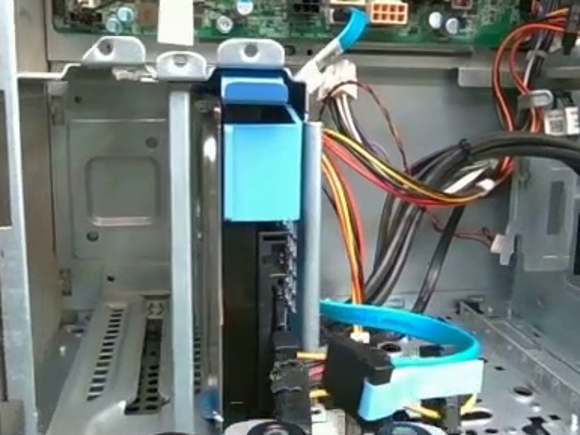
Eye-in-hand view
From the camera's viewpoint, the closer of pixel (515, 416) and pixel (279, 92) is pixel (279, 92).
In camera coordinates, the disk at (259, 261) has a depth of 169mm.
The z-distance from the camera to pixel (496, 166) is 289mm.
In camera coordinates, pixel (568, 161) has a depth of 248mm.
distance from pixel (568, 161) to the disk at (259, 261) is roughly 152mm
